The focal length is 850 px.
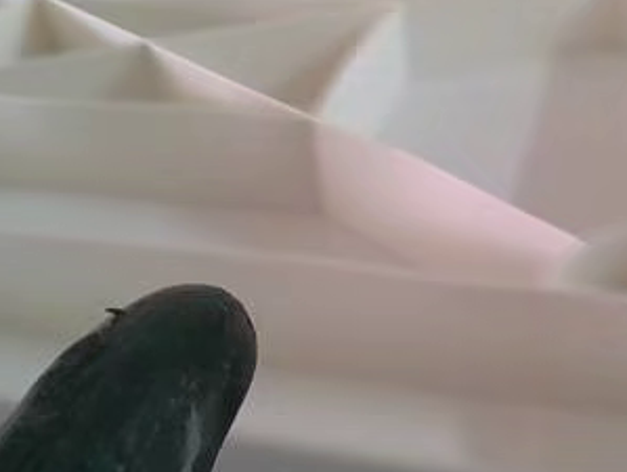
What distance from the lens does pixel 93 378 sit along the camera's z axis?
0.241 feet

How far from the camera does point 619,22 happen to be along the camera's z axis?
262 mm

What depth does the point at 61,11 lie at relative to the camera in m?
0.309

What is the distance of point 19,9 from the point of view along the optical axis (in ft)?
1.046

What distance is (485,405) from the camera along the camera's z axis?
0.435ft

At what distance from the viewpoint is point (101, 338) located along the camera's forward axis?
0.277ft

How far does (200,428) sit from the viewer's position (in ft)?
0.303

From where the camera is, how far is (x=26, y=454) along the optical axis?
0.066 m

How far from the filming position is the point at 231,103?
0.221m
